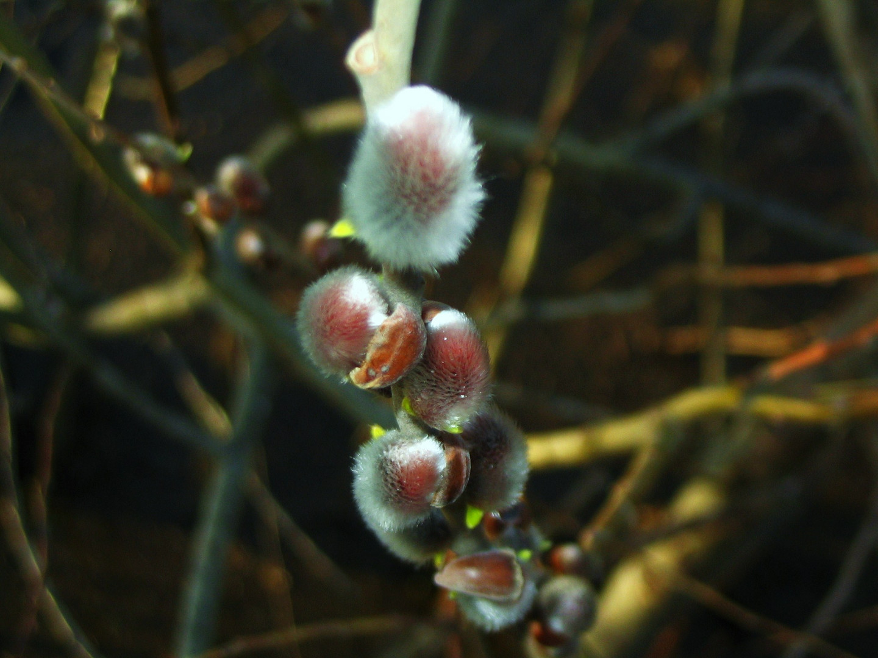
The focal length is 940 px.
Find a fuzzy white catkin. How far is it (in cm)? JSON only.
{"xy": [414, 181], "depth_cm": 8.1}
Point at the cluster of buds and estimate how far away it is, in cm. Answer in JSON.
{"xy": [433, 381], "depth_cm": 8.8}
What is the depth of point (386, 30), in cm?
9.0
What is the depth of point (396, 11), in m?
0.091
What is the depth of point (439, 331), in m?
0.088
